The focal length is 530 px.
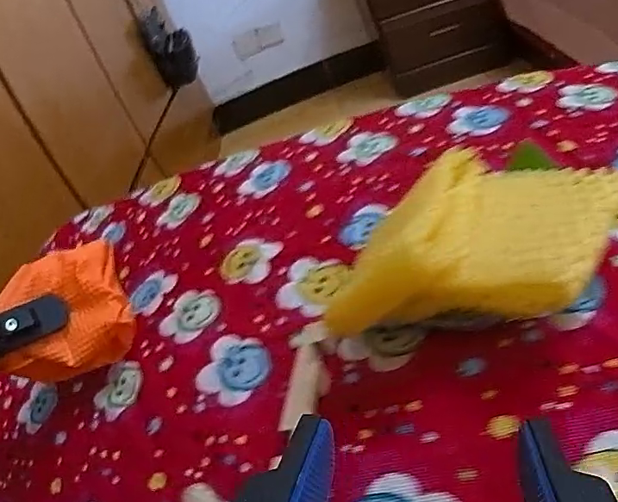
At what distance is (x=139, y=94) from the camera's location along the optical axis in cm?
130.2

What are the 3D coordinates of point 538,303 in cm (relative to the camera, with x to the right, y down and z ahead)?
(6.9, 1.6, 15.0)

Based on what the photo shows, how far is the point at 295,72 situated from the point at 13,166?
4.643 feet

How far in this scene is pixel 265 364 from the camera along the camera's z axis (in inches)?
9.33

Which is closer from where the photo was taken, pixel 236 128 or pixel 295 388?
pixel 295 388

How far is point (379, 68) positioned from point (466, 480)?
1.963 metres

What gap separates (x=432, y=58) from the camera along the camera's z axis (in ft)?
5.308

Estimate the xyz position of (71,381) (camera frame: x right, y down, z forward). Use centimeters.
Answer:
(-14.7, 7.4, 29.4)

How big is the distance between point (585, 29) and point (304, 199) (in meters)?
1.056

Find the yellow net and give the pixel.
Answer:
[485, 246]

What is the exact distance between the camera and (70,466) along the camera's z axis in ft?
0.788

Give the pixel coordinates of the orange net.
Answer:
[84,306]

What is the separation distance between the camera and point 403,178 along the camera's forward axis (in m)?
0.301

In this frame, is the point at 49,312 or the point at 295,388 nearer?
the point at 295,388

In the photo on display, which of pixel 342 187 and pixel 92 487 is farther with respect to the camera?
pixel 342 187

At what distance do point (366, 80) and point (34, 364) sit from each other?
6.128 feet

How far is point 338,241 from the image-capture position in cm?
28.2

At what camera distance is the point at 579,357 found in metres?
0.168

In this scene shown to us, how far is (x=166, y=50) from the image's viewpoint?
4.855 ft
